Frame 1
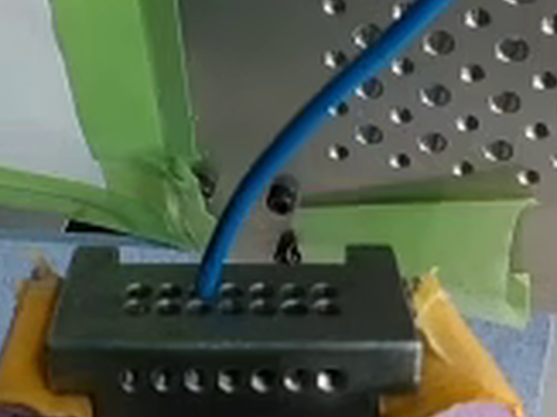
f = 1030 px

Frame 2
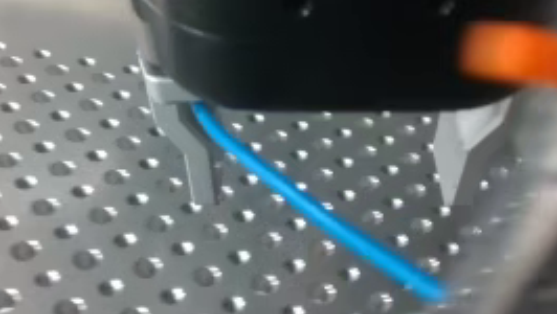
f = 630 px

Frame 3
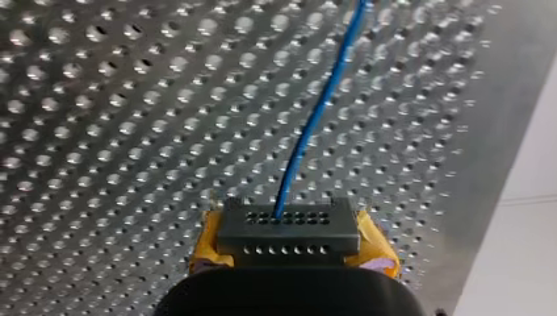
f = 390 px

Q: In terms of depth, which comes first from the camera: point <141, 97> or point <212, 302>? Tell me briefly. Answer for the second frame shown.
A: Comparing point <141, 97> and point <212, 302>, the smaller distance from the camera belongs to point <212, 302>.
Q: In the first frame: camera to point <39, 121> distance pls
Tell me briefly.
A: Along the camera's viewing axis, point <39, 121> is 377 millimetres out.
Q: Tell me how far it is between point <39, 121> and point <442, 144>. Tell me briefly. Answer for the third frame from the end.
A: The direct distance between point <39, 121> and point <442, 144> works out to 148 millimetres.
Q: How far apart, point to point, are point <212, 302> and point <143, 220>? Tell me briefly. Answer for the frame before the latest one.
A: Measured in 3D, the distance from point <212, 302> to point <143, 220> is 42 millimetres.
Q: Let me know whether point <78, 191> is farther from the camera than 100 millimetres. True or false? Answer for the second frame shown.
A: True.
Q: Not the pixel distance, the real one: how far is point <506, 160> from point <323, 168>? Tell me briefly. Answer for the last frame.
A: The distance separating point <506, 160> and point <323, 168> is roughly 138 millimetres.
